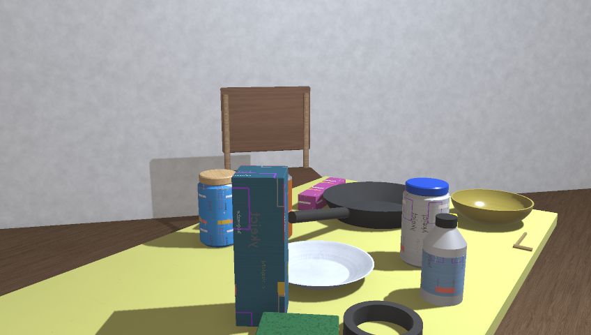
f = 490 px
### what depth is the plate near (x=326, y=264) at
32.7 inches

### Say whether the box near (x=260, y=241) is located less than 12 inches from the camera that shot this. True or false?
false

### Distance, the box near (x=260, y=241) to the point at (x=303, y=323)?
4.4 inches

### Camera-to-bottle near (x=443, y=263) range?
27.1 inches

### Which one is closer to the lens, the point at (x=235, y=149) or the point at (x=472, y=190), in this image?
the point at (x=472, y=190)

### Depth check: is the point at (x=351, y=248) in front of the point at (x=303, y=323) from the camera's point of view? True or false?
false

